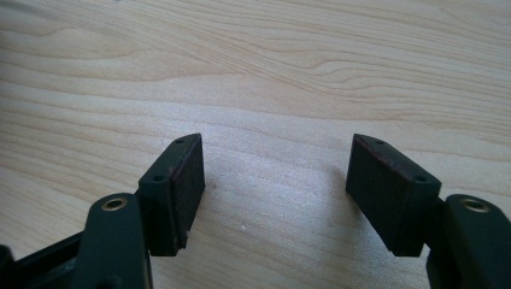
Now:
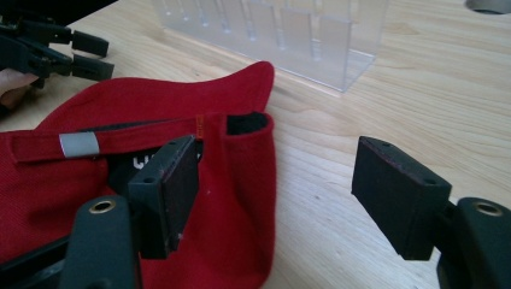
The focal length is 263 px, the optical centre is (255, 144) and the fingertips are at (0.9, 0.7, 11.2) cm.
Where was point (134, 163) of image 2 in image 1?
out of view
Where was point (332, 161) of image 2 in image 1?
[88, 96]
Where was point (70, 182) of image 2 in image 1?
out of view
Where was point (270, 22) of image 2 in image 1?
out of view
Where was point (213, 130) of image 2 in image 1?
out of view
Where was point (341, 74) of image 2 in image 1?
out of view
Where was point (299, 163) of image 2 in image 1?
[37, 107]
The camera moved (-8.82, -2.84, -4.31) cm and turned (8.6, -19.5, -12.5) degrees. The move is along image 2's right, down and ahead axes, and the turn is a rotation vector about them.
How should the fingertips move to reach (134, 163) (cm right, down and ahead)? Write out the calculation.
Same point in image 1: out of view, so can't triangulate
Depth ≈ 20.1 cm
Right of the camera = (x - centre x) · depth / focal length = (134 - 255) · 20.1 / 263 = -9.2 cm
Down from the camera = (y - centre y) · depth / focal length = (163 - 144) · 20.1 / 263 = 1.5 cm
From the fingertips = (right, down, depth) - fingertips = (-9.2, 1.5, 20.1) - (0.9, 0.7, 11.2) = (-10.1, 0.8, 8.9) cm
Between the fingers? no
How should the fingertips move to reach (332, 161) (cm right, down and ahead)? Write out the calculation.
Same point in image 1: (88, 96)
Lens distortion: small
Corrected for the turn = (88, 96) rotated by (-8.6, 19.5, 12.5) degrees = (204, 119)
Shift in x = 204 - 332 = -128 px
Pixels from centre = 204 - 255 = -51 px
Depth = (focal length · move right - pixels from centre · move ahead) / shift = (263 · (-8.82) - (-51) · (-4.31)) / (-128) = (-2319.66 - 219.81) / (-128) = -2539.47 / (-128) = 19.8 cm
Right of the camera = (x - centre x) · depth / focal length = (332 - 255) · 19.8 / 263 = 5.8 cm
Down from the camera = (y - centre y) · depth / focal length = (161 - 144) · 19.8 / 263 = 1.3 cm
From the fingertips = (right, down, depth) - fingertips = (5.8, 1.3, 19.8) - (0.9, 0.7, 11.2) = (4.9, 0.6, 8.6) cm
Between the fingers? no
